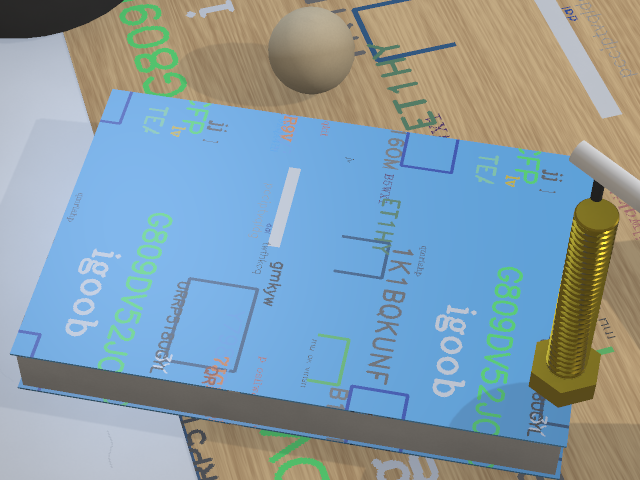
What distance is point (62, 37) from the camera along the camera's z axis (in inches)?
33.60

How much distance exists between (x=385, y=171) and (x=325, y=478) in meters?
0.153

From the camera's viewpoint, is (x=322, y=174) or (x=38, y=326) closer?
(x=38, y=326)

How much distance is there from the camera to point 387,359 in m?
0.693

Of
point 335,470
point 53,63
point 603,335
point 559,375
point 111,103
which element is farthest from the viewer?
point 53,63

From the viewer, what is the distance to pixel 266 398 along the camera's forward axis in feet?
2.245

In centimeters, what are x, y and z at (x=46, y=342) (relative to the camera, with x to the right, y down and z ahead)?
(-11.5, 4.3, 69.7)

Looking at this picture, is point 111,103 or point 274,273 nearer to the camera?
point 274,273

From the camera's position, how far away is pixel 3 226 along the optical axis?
0.772 meters

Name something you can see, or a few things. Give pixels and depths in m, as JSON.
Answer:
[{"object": "ball", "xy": [311, 50], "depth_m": 0.795}]

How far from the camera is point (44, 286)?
716 mm

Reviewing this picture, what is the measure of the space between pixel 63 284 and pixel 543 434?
21.5 cm

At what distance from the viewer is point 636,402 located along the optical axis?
2.331 feet

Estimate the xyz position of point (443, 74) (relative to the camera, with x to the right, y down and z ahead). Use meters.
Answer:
(0.062, -0.084, 0.837)

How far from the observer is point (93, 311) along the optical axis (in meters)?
0.708

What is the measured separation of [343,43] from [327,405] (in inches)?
8.07

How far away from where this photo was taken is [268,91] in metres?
0.828

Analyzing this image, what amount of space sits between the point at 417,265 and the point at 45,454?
17.9 cm
